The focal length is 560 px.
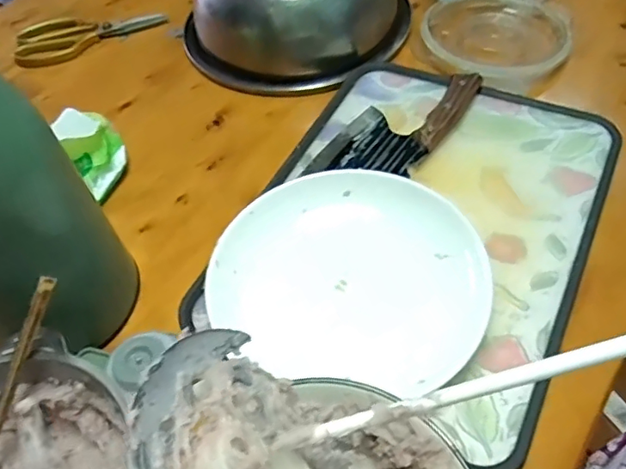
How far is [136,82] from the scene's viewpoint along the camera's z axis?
2.279 feet

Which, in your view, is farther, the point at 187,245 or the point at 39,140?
the point at 187,245

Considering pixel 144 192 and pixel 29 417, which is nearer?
pixel 29 417

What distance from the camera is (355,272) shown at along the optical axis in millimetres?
469

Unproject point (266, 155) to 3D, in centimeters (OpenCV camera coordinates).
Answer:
(-4.8, -8.3, 59.1)

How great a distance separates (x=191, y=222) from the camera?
0.556 m

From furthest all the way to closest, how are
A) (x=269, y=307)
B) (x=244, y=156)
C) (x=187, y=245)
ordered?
(x=244, y=156) > (x=187, y=245) > (x=269, y=307)

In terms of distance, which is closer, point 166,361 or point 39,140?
point 166,361

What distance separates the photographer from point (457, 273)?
43.9 cm

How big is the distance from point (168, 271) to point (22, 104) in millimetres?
200

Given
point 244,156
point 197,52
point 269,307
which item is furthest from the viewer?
point 197,52

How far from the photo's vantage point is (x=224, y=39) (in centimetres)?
67.7

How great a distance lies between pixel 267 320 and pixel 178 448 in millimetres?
262

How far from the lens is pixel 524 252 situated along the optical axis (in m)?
0.483

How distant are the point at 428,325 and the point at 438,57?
35.2 cm

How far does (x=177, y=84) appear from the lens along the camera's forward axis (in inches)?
27.01

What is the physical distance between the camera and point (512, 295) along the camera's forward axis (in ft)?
1.503

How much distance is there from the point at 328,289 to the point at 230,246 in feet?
0.296

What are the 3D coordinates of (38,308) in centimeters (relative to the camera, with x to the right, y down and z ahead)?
(-17.3, 4.7, 35.2)

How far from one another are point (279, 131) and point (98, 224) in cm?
23.0

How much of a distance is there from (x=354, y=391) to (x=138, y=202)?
1.084ft

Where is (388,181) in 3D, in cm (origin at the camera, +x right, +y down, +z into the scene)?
(6.7, -4.7, 49.8)

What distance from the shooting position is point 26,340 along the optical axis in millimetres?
356
